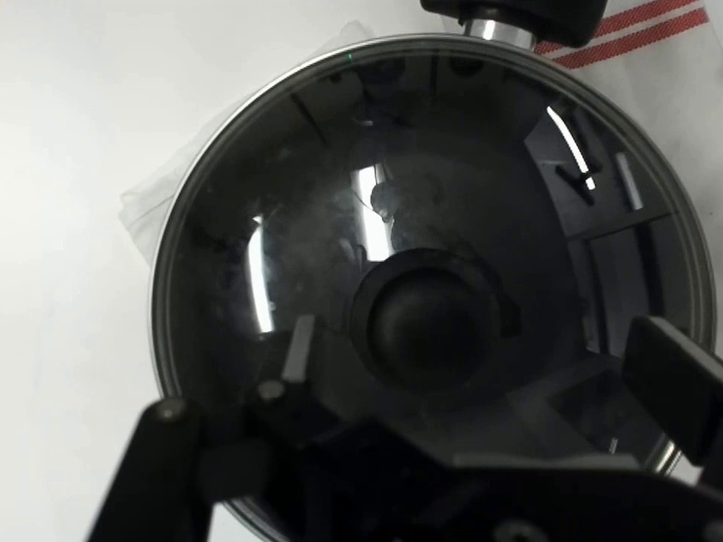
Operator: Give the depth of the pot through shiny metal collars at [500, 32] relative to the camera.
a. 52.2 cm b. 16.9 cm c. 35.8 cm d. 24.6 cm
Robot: d.
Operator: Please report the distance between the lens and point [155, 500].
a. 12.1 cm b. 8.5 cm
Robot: b.
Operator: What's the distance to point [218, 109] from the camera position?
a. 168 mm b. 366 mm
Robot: b.
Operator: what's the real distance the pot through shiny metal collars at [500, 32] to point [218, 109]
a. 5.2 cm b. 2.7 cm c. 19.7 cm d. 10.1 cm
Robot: c.
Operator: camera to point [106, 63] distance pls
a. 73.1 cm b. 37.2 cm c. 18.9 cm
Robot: b.
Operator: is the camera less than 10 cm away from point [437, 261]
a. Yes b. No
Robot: b.
